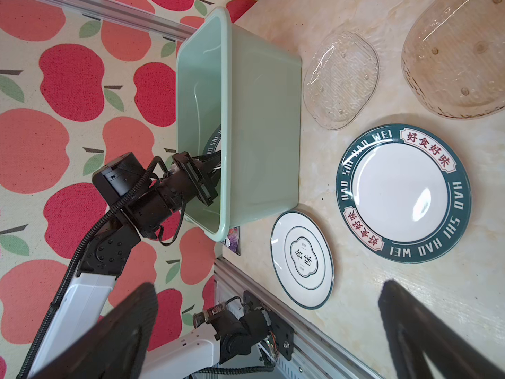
Specify the displacement of the fingertips to the mint-green bin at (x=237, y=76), resolved along the gripper's left-right, up-down and forward-back axes. Answer in a sentence.
From the current fingertip position, the mint-green bin is reached by moving 4.5 cm left, 3.3 cm up and 33.0 cm forward.
